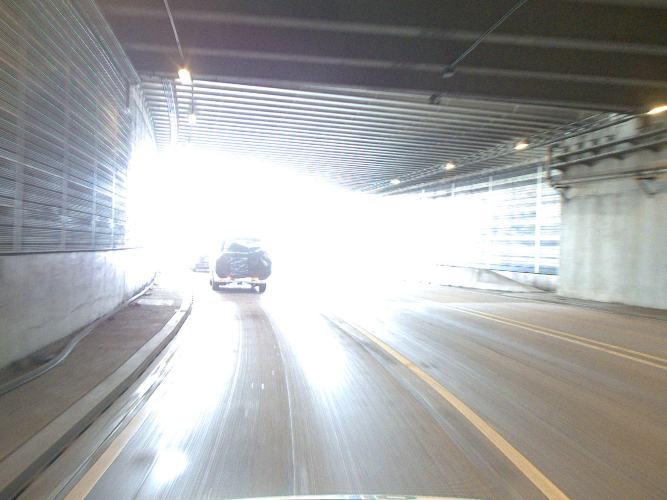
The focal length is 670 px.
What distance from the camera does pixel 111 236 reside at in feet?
44.3

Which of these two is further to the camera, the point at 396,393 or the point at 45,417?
the point at 396,393

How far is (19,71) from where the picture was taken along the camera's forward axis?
7.67 m

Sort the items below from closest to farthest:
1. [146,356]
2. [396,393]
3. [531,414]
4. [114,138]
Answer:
[531,414], [396,393], [146,356], [114,138]

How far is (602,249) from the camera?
1972 centimetres

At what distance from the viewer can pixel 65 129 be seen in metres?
9.71

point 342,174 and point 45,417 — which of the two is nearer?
point 45,417

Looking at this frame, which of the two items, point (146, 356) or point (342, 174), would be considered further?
point (342, 174)

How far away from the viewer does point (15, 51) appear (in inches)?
298

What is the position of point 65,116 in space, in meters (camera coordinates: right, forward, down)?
(-3.87, 9.67, -1.84)

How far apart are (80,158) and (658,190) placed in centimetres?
1410

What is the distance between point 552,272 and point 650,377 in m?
17.8

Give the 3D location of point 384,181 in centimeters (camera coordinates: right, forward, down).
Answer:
(288, 3829, -370)

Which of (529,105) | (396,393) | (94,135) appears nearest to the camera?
(396,393)

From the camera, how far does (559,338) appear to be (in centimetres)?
1136

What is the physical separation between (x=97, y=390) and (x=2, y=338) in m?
1.53

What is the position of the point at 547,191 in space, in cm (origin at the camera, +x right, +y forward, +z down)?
(812, 2560, -212)

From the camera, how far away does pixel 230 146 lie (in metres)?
27.5

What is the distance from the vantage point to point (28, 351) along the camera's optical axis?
826 cm

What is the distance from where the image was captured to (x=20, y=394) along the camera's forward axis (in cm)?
645

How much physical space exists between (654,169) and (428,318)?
7296mm

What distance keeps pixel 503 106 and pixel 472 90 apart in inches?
122

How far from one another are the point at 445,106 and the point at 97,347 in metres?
11.8
